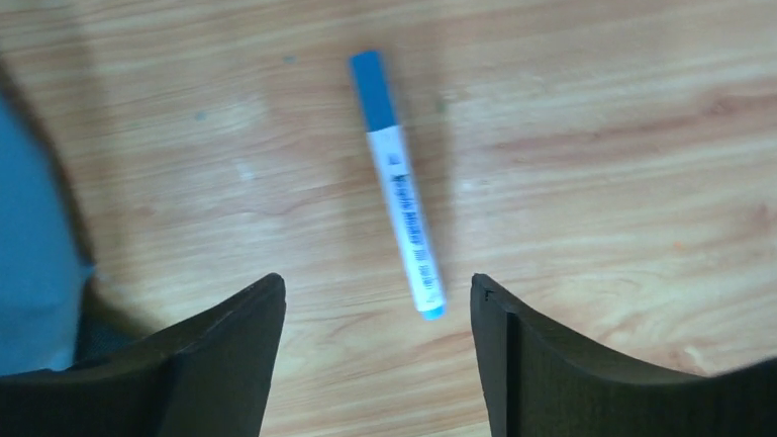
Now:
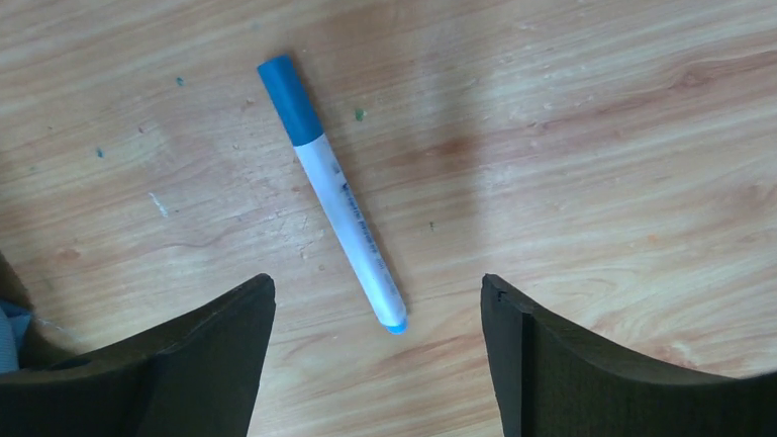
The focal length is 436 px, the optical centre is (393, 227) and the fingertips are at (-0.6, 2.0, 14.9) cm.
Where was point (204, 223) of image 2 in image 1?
[282, 192]
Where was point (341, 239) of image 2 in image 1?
[394, 225]
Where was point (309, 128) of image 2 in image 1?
[382, 118]
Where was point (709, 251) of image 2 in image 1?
[724, 262]
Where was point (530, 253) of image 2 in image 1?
[571, 250]
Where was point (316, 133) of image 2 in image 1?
[388, 123]
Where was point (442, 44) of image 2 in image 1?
[518, 55]
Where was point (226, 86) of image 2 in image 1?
[331, 68]
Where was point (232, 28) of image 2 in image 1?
[345, 19]
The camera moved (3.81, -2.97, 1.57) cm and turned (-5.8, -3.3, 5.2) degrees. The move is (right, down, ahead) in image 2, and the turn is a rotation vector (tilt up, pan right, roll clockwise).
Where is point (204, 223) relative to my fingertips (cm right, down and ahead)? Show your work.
In image 1: (282, 192)
Lens distortion: small
Corrected for the turn = (282, 192) rotated by (5.8, 3.3, -5.2) degrees = (302, 157)
Disparity in x = 302 − 204 = 98 px
Pixels from centre = 302 − 393 = -91 px
Depth = (focal length × move right − pixels from centre × move ahead) ÷ disparity = (436 × 3.81 − (-91) × 1.57) ÷ 98 = (1661.16 − (-142.87)) ÷ 98 = 1804.03 ÷ 98 = 18.4 cm
Right of the camera = (x − centre x) × depth ÷ focal length = (204 − 393) × 18.4 ÷ 436 = -8.0 cm
Down from the camera = (y − centre y) × depth ÷ focal length = (223 − 227) × 18.4 ÷ 436 = -0.2 cm
Offset = (right, down, depth) − fingertips = (-8.0, -0.2, 18.4) − (-0.6, 2.0, 14.9) = (-7.4, -2.2, 3.5) cm
Between the fingers? no
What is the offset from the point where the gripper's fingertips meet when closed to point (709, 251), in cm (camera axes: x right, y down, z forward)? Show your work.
In image 1: (724, 262)
Lens distortion: small
Corrected for the turn = (724, 262) rotated by (5.8, 3.3, -5.2) degrees = (765, 186)
Disparity in y = 186 − 251 = -65 px
Pixels from centre = 186 − 227 = -41 px
Depth = (focal length × move down − pixels from centre × move ahead) ÷ disparity = (436 × (-2.97) − (-41) × 1.57) ÷ (-65) = (-1294.92 − (-64.37)) ÷ (-65) = -1230.55 ÷ (-65) = 18.9 cm
Right of the camera ≈ 13.9 cm
Down from the camera ≈ 1.1 cm
Offset = (right, down, depth) − fingertips = (13.9, 1.1, 18.9) − (-0.6, 2.0, 14.9) = (14.5, -0.9, 4.0) cm
Between the fingers? no
